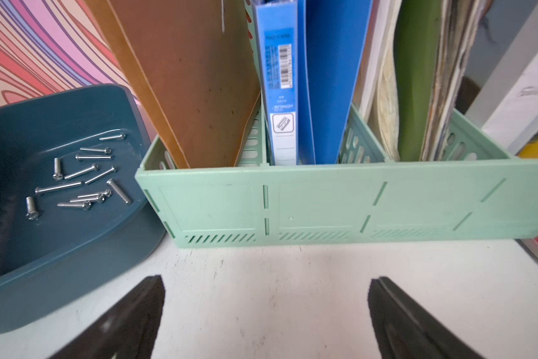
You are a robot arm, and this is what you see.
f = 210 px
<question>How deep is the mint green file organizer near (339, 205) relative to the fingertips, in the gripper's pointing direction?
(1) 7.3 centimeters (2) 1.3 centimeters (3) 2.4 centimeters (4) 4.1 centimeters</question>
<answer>1</answer>
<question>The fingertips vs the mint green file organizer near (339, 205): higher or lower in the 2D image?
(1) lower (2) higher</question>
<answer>1</answer>
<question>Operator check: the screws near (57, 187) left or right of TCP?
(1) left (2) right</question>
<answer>1</answer>
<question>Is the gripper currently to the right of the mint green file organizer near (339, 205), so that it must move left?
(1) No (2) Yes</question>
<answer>1</answer>
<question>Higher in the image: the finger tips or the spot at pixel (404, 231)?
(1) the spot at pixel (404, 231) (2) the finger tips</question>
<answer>1</answer>
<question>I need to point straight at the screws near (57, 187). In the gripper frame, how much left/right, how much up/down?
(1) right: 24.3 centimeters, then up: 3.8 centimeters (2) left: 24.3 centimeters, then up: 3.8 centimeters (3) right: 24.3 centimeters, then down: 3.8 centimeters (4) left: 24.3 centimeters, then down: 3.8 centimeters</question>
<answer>4</answer>
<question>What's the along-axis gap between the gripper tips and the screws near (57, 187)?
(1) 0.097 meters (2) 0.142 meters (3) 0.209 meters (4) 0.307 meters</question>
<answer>2</answer>
